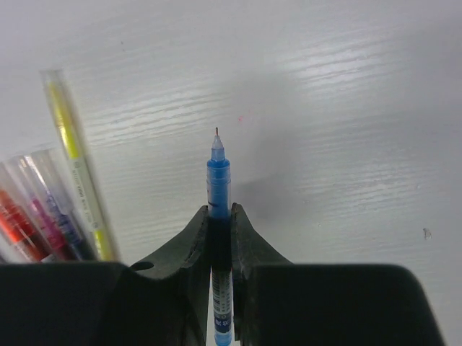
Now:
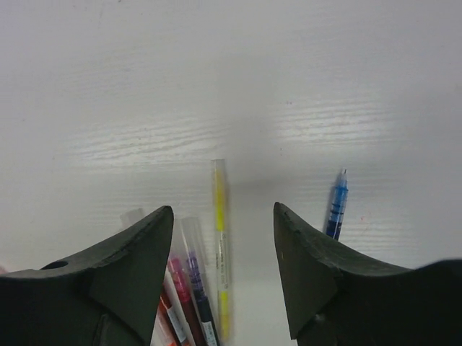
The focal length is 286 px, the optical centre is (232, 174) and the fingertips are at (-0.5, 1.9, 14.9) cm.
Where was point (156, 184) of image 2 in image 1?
out of view
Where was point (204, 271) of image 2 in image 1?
[72, 210]
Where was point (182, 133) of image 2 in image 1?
out of view
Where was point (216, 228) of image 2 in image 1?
[68, 156]
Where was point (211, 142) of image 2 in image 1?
[36, 42]
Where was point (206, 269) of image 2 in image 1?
[75, 208]
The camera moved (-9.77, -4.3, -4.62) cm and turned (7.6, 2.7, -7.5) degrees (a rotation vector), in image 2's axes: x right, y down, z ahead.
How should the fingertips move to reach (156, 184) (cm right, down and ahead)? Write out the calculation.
Same point in image 1: out of view, so can't triangulate
Depth by eye ~ 22.1 cm
Right of the camera = (x - centre x) * depth / focal length = (156 - 232) * 22.1 / 286 = -5.9 cm
Down from the camera = (y - centre y) * depth / focal length = (184 - 174) * 22.1 / 286 = 0.8 cm
From the fingertips = (right, down, depth) - fingertips = (-5.9, 0.8, 22.1) - (-0.5, 1.9, 14.9) = (-5.4, -1.1, 7.2) cm
Between the fingers? no
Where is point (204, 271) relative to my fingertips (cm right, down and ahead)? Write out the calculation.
Same point in image 1: (72, 210)
Lens distortion: small
Without the rotation = (72, 210) rotated by (-7.6, -2.7, 7.5) degrees = (44, 227)
Shift in x = 44 - 204 = -160 px
Pixels from centre = 44 - 232 = -188 px
Depth = (focal length * move right - pixels from centre * move ahead) / shift = (286 * (-9.77) - (-188) * (-4.62)) / (-160) = (-2794.22 - 868.56) / (-160) = -3662.78 / (-160) = 22.9 cm
Right of the camera = (x - centre x) * depth / focal length = (204 - 232) * 22.9 / 286 = -2.2 cm
Down from the camera = (y - centre y) * depth / focal length = (271 - 174) * 22.9 / 286 = 7.8 cm
From the fingertips = (right, down, depth) - fingertips = (-2.2, 7.8, 22.9) - (-0.5, 1.9, 14.9) = (-1.7, 5.9, 8.0) cm
Between the fingers? no
